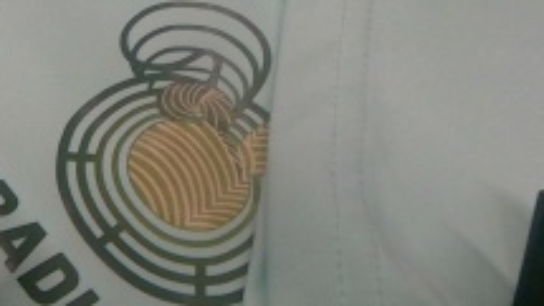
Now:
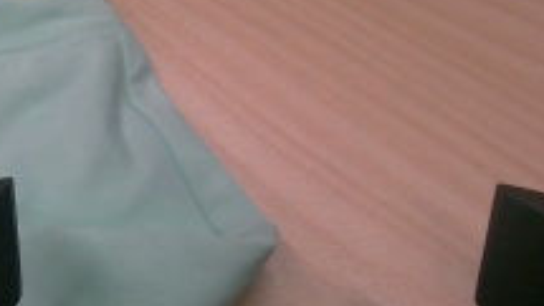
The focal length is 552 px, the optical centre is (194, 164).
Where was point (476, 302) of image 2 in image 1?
on the gripper
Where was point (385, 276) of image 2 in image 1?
out of view
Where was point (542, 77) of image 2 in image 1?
out of view
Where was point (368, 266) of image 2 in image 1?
out of view
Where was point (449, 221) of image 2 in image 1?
out of view
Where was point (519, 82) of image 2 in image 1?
out of view
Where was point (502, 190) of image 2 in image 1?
on the gripper
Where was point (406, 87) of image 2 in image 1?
out of view
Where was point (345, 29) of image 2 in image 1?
out of view
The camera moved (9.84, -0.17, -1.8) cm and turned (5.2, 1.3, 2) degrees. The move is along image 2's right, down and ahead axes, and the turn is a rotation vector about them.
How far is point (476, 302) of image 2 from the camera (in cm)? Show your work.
In image 1: it moves with the camera, so can't triangulate
Depth ~ 11.2 cm
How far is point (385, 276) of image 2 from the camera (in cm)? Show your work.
In image 1: out of view, so can't triangulate
Depth ~ 11.8 cm
